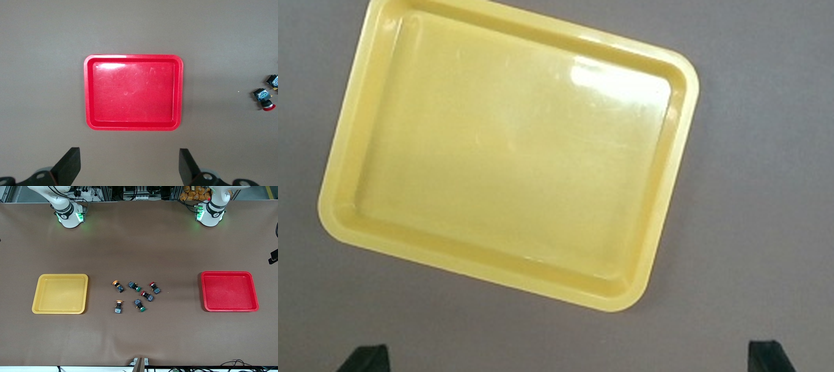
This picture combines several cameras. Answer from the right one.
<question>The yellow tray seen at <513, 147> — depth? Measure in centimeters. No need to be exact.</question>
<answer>62</answer>
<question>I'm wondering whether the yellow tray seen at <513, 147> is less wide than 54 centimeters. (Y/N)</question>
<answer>Y</answer>
